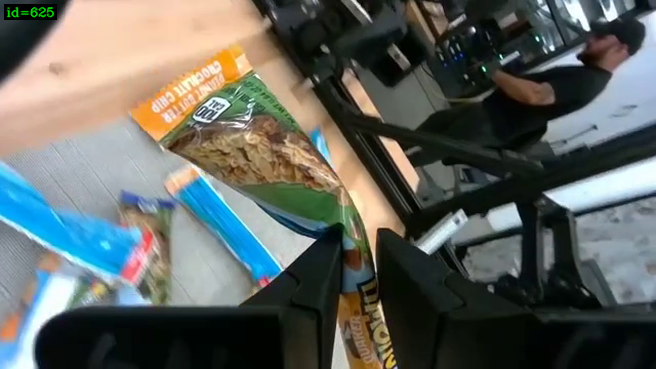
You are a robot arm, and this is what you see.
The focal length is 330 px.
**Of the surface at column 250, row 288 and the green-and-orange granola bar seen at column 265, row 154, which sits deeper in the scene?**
The surface at column 250, row 288

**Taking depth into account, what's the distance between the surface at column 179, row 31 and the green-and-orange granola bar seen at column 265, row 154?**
Roughly 34.2 cm

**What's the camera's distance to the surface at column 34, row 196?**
Roughly 19.5 cm

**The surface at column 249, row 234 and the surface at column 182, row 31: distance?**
Roughly 24.8 cm

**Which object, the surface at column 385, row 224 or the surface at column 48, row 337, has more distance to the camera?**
The surface at column 385, row 224

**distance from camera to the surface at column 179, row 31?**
Roughly 36.8 cm

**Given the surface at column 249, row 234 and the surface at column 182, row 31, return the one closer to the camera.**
The surface at column 249, row 234

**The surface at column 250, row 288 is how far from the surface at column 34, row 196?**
Roughly 17.8 cm

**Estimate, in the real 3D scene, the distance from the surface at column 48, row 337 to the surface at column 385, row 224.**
Roughly 55.0 cm

